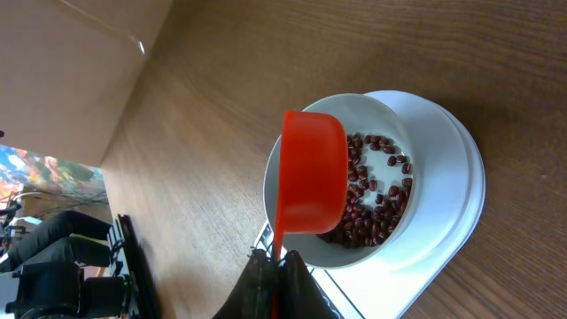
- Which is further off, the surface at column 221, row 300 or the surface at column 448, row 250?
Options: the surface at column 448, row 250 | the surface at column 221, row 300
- the surface at column 221, row 300
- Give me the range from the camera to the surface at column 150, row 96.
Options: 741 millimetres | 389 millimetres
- 741 millimetres
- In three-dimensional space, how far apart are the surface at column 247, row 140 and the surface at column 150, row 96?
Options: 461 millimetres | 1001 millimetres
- 461 millimetres
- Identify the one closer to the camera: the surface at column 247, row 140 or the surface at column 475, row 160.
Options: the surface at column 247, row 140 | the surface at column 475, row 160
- the surface at column 475, row 160
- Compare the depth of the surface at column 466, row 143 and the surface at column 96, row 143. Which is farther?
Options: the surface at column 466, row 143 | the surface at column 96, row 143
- the surface at column 96, row 143
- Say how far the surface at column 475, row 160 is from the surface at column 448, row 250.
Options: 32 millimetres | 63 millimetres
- 63 millimetres
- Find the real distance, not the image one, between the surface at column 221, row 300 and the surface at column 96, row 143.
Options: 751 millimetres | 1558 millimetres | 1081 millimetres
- 751 millimetres
